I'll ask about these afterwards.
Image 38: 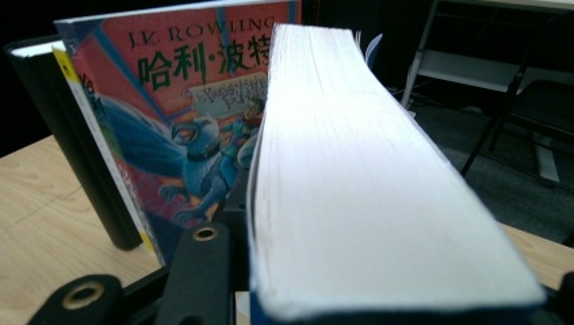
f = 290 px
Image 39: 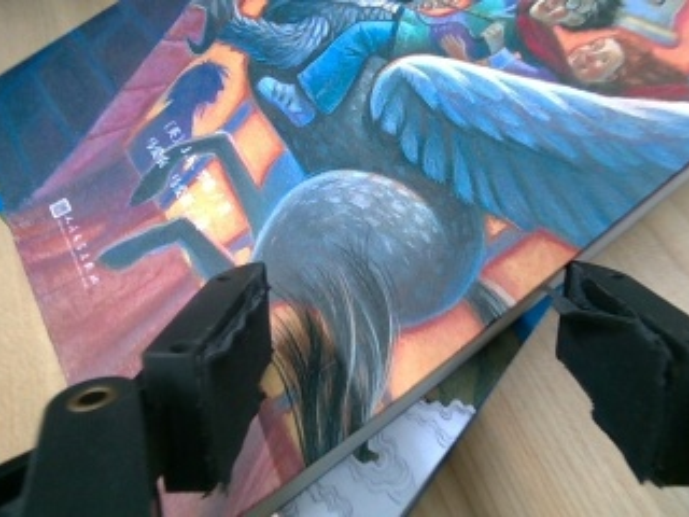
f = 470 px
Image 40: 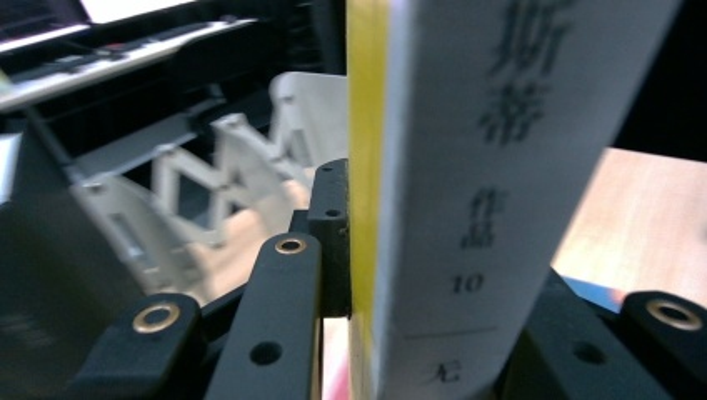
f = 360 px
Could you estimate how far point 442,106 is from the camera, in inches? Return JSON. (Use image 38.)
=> {"value_in": 75.7}
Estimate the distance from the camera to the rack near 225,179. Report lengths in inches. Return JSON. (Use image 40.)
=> {"value_in": 13.3}
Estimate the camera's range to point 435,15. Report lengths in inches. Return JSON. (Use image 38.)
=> {"value_in": 59.4}
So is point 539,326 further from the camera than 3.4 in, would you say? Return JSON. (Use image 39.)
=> {"value": true}
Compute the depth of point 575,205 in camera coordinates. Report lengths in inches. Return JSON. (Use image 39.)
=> {"value_in": 4.4}
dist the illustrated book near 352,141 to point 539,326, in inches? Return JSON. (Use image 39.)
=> {"value_in": 3.2}
